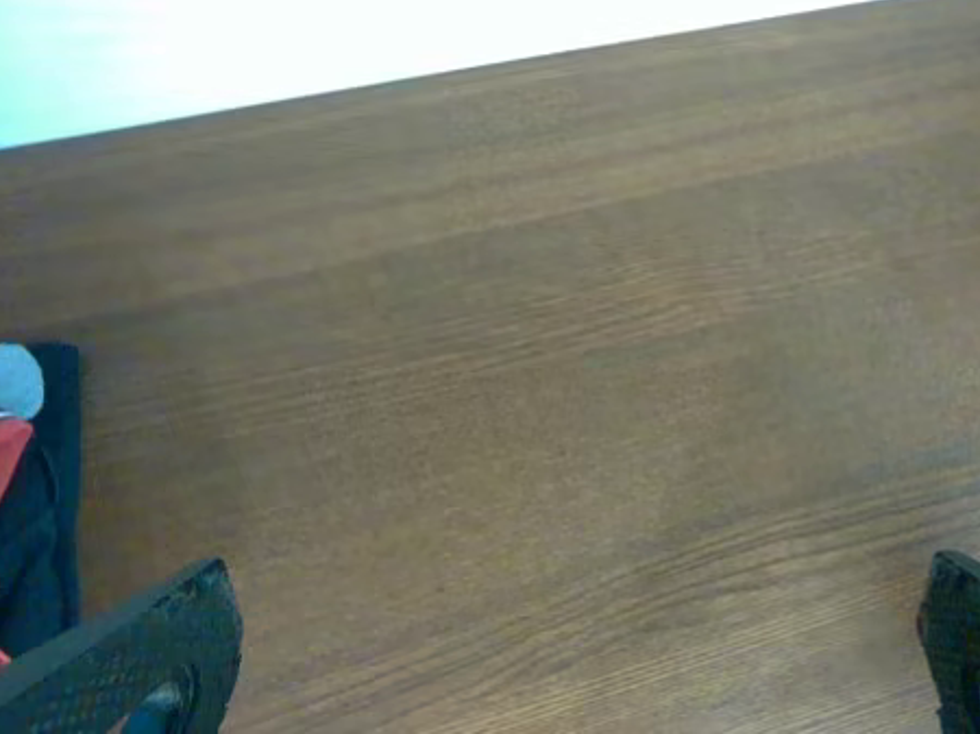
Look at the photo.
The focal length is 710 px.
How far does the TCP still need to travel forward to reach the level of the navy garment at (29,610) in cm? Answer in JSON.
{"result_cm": 17.4}

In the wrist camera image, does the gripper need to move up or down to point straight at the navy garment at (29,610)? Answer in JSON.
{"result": "down"}

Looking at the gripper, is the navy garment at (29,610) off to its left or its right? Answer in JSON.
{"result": "left"}

